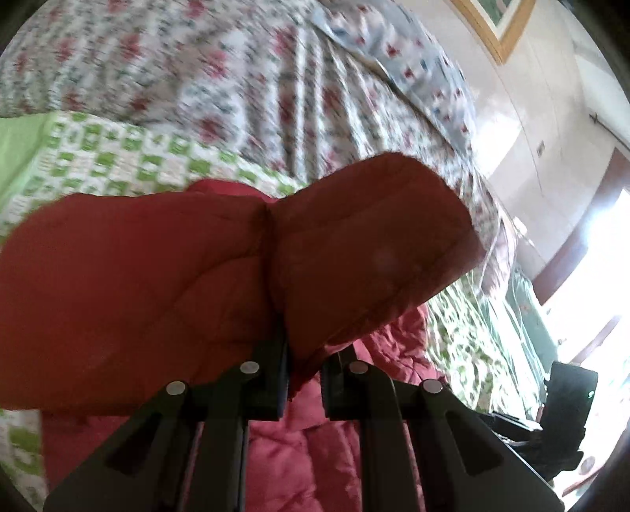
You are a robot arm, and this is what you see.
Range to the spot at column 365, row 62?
From the viewpoint of this photo, the spot at column 365, row 62 is 32.7 centimeters away.
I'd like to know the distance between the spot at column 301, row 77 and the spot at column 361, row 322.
The distance separating the spot at column 301, row 77 and the spot at column 361, row 322 is roughly 37.6 centimeters.
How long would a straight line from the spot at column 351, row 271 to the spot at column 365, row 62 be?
The distance from the spot at column 351, row 271 to the spot at column 365, row 62 is 44.4 centimeters.
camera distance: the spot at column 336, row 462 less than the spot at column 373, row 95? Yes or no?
Yes
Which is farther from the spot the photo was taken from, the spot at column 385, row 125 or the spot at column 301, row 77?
Of the spot at column 385, row 125 and the spot at column 301, row 77, the more remote from the camera is the spot at column 385, row 125.
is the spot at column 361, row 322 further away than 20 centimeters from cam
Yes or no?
No
